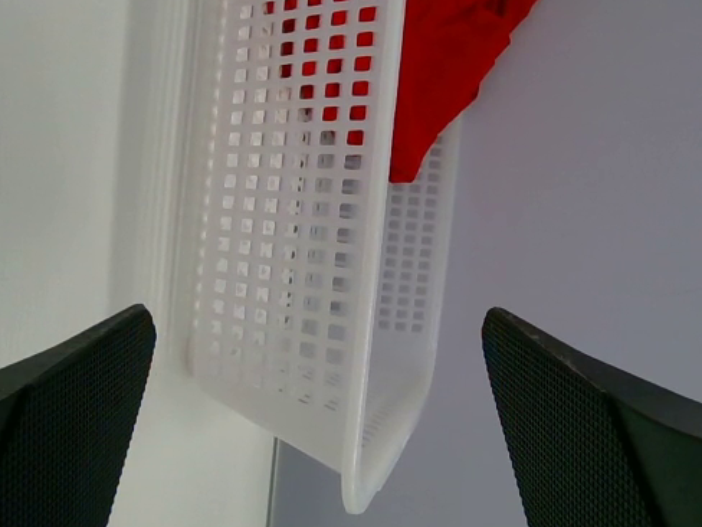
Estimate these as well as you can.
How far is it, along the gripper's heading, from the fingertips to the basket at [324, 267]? 6.7 centimetres
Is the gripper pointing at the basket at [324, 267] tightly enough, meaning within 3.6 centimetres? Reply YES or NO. NO
